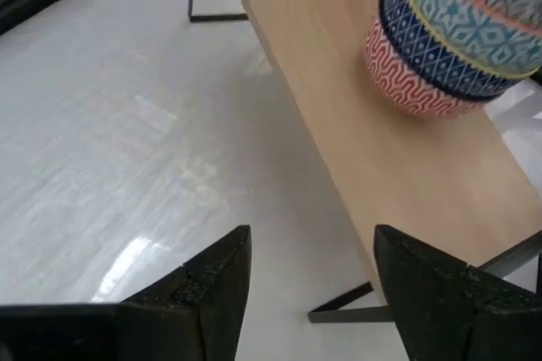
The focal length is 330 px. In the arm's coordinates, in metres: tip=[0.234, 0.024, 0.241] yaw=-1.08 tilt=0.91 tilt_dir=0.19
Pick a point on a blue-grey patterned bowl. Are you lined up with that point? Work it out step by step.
Blue-grey patterned bowl: pixel (474, 85)
Where the gripper would land, going straight down: (209, 317)
Error right in the image ~ 0.120 m
Error up in the image ~ 0.118 m
Image right, in the arm's axes = (cos(yaw), sin(yaw)) = (cos(-1.08), sin(-1.08)) = (0.471, -0.882)
Image up, in the arm's axes = (-sin(yaw), cos(yaw)) = (0.882, 0.471)
Move = error right * image right + error up * image up = 0.120 * (0.471, -0.882) + 0.118 * (0.882, 0.471) = (0.161, -0.050) m
New position = tip + move = (0.234, 0.024) + (0.161, -0.050) = (0.395, -0.026) m
Length of the move = sqrt(0.161**2 + (-0.050)**2) = 0.169 m
Lined up (within 0.02 m)? 0.169 >= 0.02, so no
